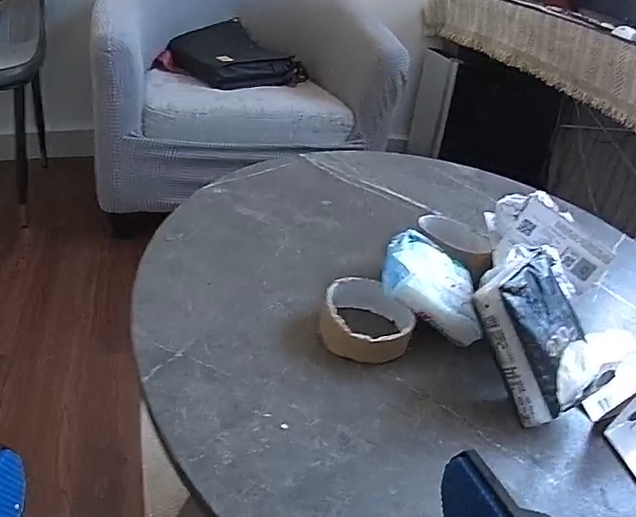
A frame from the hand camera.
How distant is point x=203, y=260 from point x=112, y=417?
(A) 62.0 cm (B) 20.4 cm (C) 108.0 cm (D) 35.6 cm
A
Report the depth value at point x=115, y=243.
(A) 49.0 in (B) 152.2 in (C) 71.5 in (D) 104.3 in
A
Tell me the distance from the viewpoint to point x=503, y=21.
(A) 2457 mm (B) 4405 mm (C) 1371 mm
C
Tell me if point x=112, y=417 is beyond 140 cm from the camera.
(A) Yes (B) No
B
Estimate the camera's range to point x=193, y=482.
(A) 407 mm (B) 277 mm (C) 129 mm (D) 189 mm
D
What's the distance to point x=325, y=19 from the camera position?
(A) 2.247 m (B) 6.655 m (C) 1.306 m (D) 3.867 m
C
